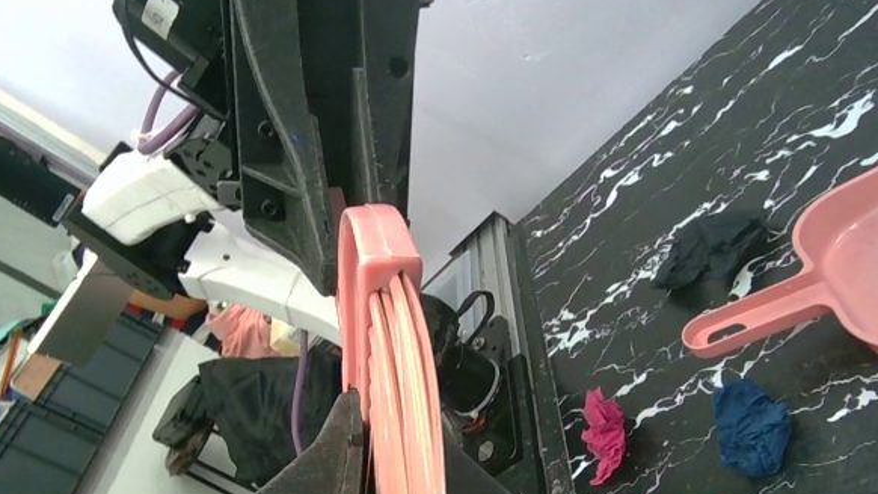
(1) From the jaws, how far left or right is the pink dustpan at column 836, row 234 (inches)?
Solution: right 11.1 inches
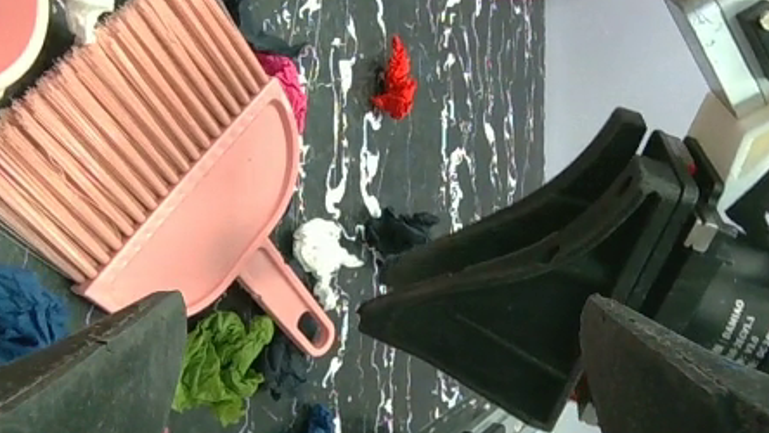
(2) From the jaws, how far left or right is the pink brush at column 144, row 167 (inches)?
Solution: left 3.6 inches
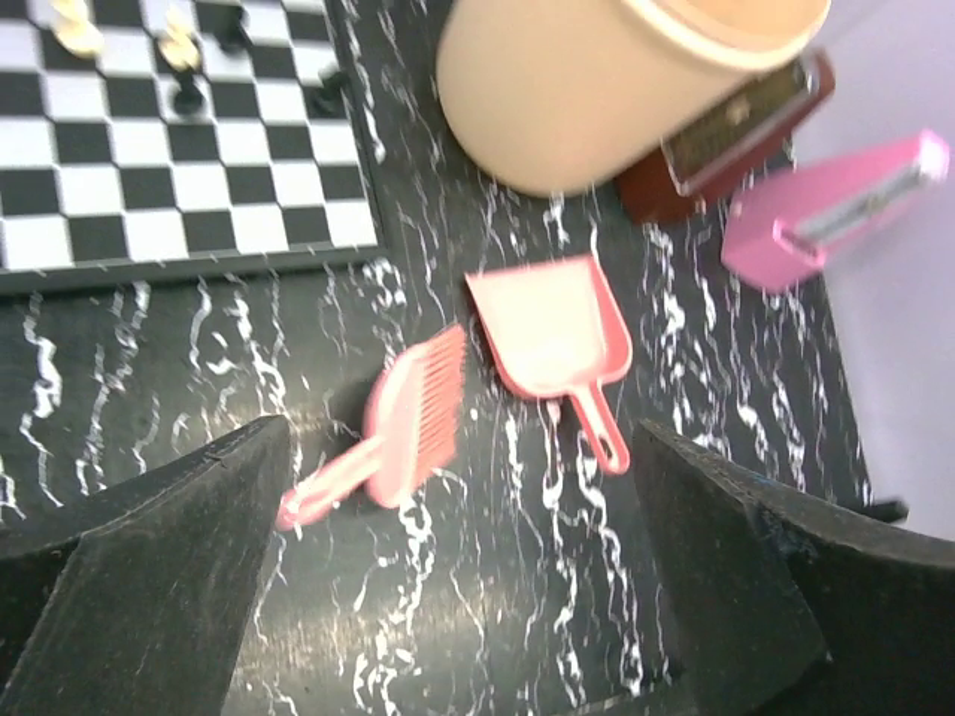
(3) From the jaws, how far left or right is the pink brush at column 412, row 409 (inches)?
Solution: left 1.3 inches
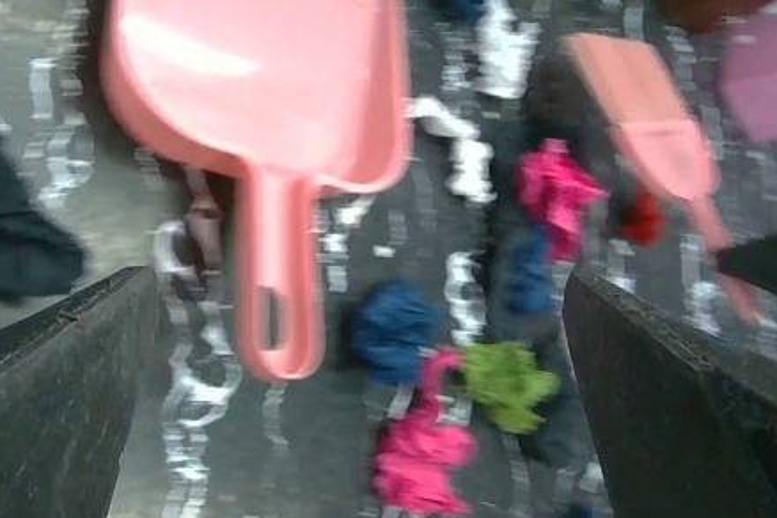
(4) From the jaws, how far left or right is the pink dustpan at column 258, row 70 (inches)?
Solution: left 1.8 inches
